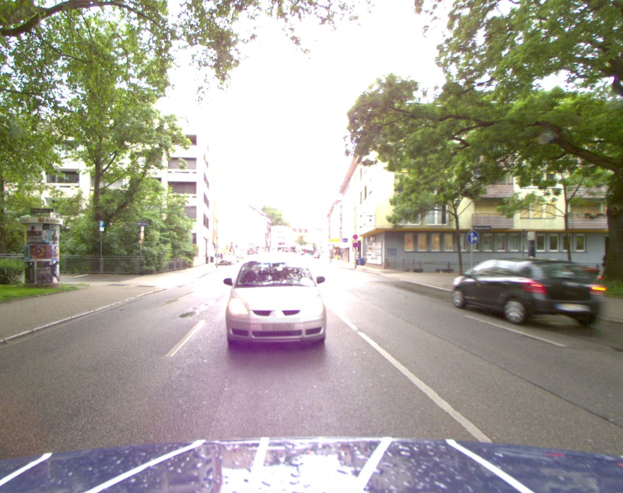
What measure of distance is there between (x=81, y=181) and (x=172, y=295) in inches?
1195

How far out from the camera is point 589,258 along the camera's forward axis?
3897 centimetres

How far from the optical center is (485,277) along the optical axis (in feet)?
32.6

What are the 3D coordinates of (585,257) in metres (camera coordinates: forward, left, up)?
(38.92, -26.08, -1.09)

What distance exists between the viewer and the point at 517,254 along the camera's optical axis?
124 ft

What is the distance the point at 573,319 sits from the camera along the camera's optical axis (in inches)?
300

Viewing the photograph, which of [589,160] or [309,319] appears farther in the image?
[589,160]

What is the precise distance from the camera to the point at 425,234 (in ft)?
120

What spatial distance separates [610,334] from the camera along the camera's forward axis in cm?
790

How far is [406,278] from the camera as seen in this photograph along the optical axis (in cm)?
2447

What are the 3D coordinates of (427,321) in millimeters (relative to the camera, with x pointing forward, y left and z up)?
(9355, -2781, -1845)

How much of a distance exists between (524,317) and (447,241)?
29.8 meters

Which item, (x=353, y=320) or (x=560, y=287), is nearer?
(x=560, y=287)

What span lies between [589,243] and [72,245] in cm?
4530

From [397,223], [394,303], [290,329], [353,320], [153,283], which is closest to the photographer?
[290,329]

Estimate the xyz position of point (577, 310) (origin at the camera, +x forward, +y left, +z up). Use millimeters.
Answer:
(7506, -4900, -1215)

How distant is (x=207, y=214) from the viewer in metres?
53.4

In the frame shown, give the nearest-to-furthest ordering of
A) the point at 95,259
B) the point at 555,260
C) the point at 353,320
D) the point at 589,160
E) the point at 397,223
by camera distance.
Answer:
the point at 353,320 < the point at 589,160 < the point at 95,259 < the point at 397,223 < the point at 555,260

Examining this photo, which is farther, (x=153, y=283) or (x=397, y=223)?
(x=397, y=223)

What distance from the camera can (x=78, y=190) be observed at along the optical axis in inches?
1432

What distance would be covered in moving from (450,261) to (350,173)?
31351 mm

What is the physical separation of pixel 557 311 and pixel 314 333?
496 cm

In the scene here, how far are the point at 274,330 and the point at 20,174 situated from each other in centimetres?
2004
